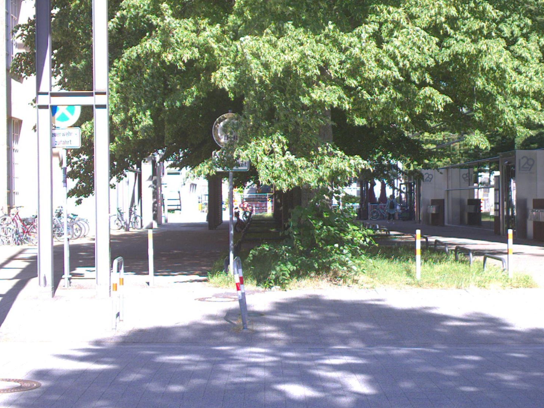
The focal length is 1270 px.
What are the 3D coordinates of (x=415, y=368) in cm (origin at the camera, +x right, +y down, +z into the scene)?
(136, 156, 1207)

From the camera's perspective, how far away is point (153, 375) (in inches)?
450

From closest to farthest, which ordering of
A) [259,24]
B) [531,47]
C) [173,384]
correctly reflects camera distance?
[173,384] < [259,24] < [531,47]

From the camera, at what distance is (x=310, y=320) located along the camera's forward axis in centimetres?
1653

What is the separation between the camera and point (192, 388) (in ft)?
35.0

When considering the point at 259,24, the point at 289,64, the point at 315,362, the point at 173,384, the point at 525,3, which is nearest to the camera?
the point at 173,384

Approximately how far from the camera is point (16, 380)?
11065 millimetres

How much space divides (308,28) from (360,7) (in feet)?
2.79

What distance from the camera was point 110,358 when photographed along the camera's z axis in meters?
12.8

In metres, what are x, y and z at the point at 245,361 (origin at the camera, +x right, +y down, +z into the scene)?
(-0.26, 1.55, 12.60)

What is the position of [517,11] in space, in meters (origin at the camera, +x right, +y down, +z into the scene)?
(4.59, -3.58, 23.69)

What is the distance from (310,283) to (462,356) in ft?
24.8

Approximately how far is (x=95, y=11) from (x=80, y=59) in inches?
186

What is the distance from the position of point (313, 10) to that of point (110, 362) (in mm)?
7214

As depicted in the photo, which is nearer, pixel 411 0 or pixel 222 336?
pixel 222 336

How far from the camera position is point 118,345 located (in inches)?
569

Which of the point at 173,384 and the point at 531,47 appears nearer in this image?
the point at 173,384

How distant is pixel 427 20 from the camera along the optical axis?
19.7 metres

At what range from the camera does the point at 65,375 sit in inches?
446

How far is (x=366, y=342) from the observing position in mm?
14661

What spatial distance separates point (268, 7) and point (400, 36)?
1.95 metres

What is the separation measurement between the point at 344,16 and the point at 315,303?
415 cm

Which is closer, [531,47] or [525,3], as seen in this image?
[531,47]
